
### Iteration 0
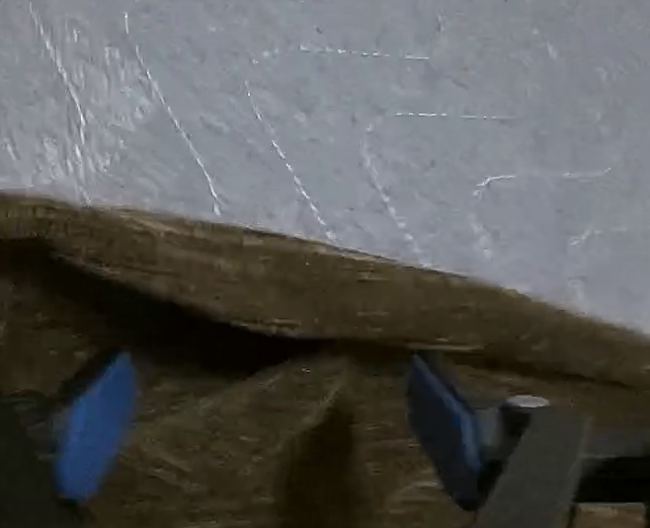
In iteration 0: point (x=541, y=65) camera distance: 13.7 in.
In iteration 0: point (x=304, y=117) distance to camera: 10.7 in.

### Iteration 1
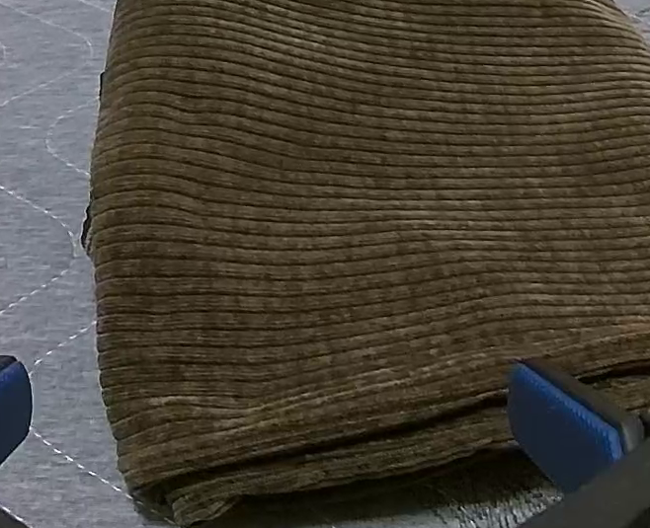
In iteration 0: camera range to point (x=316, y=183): 10.4 in.
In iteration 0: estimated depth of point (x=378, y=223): 10.5 in.
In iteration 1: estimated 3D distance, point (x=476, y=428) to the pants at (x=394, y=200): 3.9 in.
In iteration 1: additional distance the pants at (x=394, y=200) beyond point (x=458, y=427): 2.2 in.
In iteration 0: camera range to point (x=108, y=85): 9.5 in.
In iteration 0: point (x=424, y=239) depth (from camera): 10.8 in.
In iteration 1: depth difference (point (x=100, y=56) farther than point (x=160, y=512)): 5.7 in.
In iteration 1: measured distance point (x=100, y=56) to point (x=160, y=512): 10.3 in.
